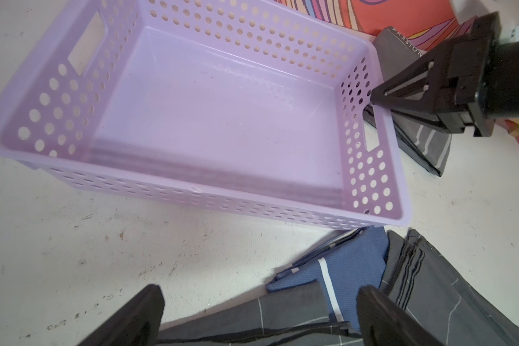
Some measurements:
What does the arm have to do, in the gripper's frame, to bring its fingertips to the basket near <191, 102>? Measure in centimetres.
left by 8.7cm, up by 5.2cm, forward by 22.2cm
if the hand moves 20cm straight ahead, does it still fall short of the blue cloth near <355, 261>
no
State whether the blue cloth near <355, 261> appears left or right of the gripper.
right
